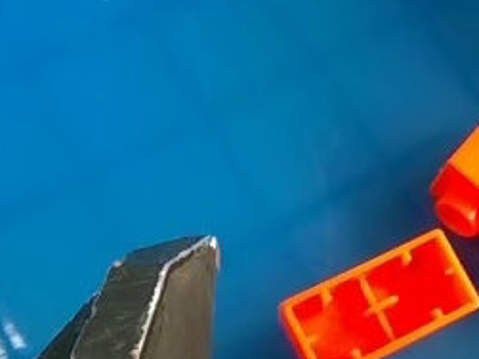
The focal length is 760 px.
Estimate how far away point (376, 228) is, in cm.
17.7
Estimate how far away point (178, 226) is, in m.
0.17
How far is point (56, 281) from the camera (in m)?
0.17
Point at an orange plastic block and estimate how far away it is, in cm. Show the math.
Pixel: (407, 293)
Opposite edges: (297, 348), (458, 265)
Apparent size = sqrt((458 - 297)^2 + (348 - 265)^2) = 181 px
Actual size: about 3.6 cm
Depth = focal length * actual size / apparent size = 760 * 3.6 / 181 = 15.1 cm
